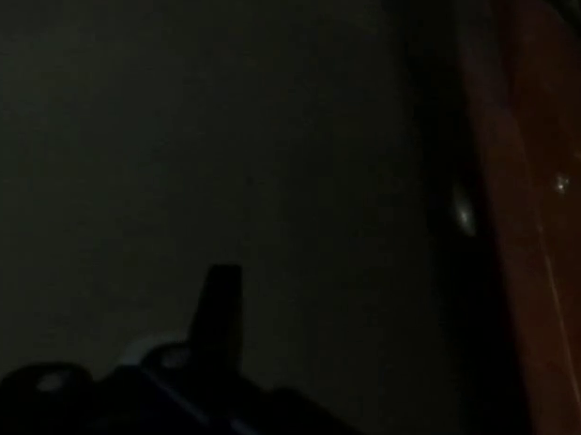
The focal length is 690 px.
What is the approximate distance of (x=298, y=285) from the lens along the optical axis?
17.31 inches

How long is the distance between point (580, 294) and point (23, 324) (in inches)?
10.24

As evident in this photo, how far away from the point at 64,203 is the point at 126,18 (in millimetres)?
125

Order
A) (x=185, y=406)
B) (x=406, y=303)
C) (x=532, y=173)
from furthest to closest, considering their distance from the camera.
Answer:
(x=406, y=303), (x=532, y=173), (x=185, y=406)

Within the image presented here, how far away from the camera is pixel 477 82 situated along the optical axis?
25.2cm

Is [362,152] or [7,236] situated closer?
[7,236]

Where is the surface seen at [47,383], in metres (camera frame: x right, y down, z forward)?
(-0.037, 0.026, 0.106)

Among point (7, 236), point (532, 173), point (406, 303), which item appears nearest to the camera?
point (532, 173)

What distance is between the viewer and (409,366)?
47.1cm

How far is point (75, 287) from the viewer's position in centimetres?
36.6

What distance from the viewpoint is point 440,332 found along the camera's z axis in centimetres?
49.3

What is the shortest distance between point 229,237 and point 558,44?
0.696 ft

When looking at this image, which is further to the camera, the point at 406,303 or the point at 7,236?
the point at 406,303

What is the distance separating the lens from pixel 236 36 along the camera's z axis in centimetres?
45.8

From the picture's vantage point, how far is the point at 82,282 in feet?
1.207

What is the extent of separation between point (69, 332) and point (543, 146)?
248 millimetres

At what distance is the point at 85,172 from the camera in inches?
15.05

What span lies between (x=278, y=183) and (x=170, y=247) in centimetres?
8.9

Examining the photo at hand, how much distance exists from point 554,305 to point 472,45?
9.8 cm

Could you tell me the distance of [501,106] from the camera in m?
0.248

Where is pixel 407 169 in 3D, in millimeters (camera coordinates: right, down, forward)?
(88, -36, 516)

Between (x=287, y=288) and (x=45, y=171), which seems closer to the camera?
(x=45, y=171)

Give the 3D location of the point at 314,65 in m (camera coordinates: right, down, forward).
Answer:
(0.017, -0.109, 0.490)
